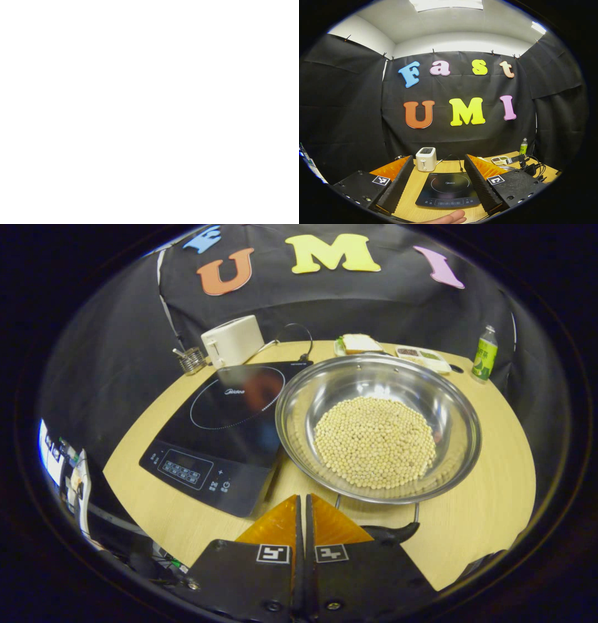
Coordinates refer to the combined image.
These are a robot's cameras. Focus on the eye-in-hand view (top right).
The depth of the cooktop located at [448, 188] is 34.4 cm.
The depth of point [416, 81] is 102.4 cm.
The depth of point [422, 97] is 100.3 cm.
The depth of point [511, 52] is 118.1 cm.
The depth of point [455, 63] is 109.4 cm.
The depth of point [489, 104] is 100.2 cm.
